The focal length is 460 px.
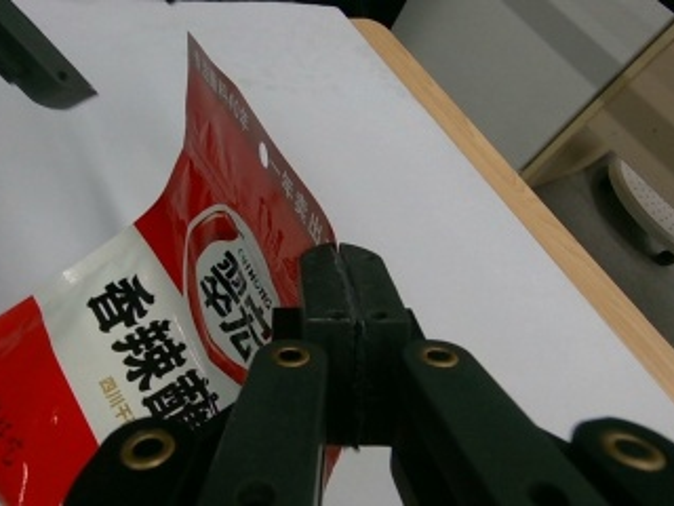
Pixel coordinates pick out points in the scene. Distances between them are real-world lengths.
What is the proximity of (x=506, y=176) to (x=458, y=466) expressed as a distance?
1.602 ft

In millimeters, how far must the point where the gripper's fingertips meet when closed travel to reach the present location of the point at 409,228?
262

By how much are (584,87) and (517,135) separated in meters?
0.226

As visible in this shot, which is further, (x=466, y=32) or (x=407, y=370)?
(x=466, y=32)

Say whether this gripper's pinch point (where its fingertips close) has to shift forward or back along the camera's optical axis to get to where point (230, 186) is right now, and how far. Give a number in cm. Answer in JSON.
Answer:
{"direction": "forward", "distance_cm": 6.0}

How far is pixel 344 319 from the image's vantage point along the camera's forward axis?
82 millimetres

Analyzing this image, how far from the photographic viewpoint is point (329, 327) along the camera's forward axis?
8.0 centimetres

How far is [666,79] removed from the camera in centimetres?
117.7

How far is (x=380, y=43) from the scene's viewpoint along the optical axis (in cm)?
55.6

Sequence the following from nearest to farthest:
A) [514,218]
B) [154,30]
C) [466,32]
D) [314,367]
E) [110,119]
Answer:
1. [314,367]
2. [110,119]
3. [154,30]
4. [514,218]
5. [466,32]

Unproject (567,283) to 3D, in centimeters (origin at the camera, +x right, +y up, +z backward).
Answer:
(19.4, -2.6, -40.6)

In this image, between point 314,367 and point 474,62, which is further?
point 474,62

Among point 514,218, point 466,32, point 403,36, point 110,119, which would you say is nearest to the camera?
point 110,119

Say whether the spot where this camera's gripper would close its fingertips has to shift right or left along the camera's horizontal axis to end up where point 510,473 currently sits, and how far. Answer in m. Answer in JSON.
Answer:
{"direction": "right", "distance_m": 0.020}

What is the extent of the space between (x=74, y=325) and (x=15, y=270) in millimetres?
56

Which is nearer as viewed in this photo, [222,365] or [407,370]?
[407,370]

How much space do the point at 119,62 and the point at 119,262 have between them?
0.211m

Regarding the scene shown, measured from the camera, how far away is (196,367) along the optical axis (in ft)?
0.647

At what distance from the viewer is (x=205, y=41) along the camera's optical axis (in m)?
0.405

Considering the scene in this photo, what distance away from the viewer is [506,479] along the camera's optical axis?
0.050 m

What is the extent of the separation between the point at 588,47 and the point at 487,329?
1.223 metres

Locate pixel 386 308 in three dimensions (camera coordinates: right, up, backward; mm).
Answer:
(9, -10, -84)

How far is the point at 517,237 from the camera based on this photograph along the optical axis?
0.415 meters

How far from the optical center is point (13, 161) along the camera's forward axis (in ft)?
0.862

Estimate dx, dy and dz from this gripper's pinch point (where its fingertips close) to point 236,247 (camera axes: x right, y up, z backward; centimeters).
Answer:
(-3.8, 0.9, -6.5)

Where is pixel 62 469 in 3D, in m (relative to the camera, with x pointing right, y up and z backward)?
(-0.111, -0.087, -0.174)

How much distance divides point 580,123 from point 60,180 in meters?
1.400
